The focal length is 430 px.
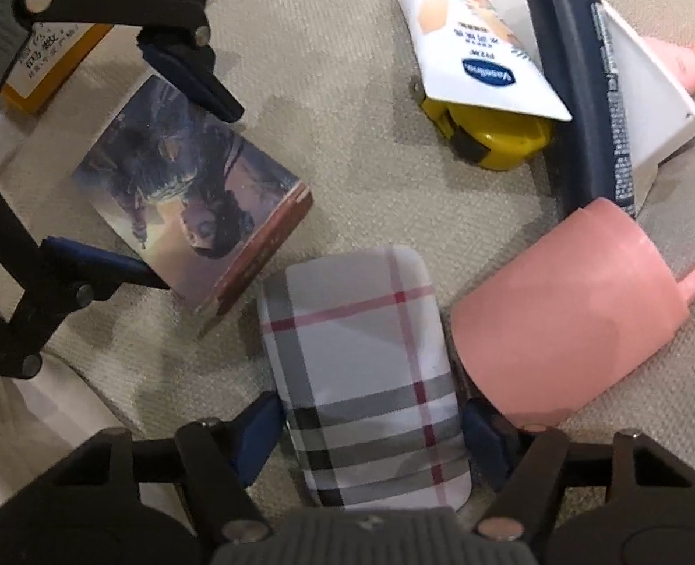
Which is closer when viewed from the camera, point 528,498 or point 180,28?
point 528,498

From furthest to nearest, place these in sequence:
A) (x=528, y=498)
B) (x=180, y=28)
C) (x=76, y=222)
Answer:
(x=76, y=222) > (x=180, y=28) > (x=528, y=498)

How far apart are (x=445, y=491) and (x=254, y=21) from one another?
0.698 feet

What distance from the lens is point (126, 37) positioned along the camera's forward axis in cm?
18.3

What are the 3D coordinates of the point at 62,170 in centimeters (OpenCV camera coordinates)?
(-13.6, -5.4, 17.0)

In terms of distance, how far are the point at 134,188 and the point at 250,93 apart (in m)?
0.07

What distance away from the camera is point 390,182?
16.8cm

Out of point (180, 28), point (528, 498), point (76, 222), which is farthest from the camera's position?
point (76, 222)

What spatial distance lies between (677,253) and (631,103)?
0.198 ft

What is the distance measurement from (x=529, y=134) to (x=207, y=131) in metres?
0.12

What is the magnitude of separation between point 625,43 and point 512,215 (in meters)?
0.09

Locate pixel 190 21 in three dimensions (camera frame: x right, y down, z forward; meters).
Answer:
(-0.053, -0.086, 0.118)

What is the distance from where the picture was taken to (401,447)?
115mm

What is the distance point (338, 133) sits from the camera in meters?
0.17

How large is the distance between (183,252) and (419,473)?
0.332ft

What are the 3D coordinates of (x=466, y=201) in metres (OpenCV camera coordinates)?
(0.047, -0.033, 0.168)

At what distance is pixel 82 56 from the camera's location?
18.0 centimetres

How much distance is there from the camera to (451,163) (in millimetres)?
170

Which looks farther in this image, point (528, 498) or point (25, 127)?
point (25, 127)

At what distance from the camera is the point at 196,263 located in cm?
13.7

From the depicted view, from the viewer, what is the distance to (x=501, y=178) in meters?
0.17

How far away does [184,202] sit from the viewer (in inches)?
5.49

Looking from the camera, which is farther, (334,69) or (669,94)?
(334,69)
